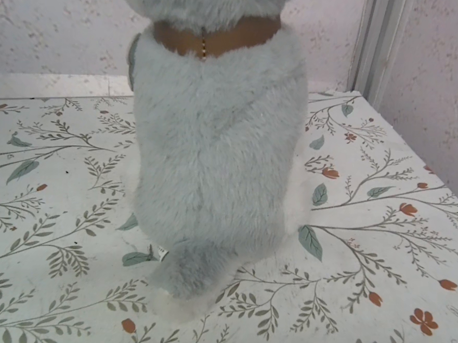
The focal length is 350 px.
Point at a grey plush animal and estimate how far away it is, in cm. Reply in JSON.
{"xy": [217, 155], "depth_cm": 19.0}
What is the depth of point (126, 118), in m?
0.372
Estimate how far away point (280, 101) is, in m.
0.199
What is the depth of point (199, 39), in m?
0.184
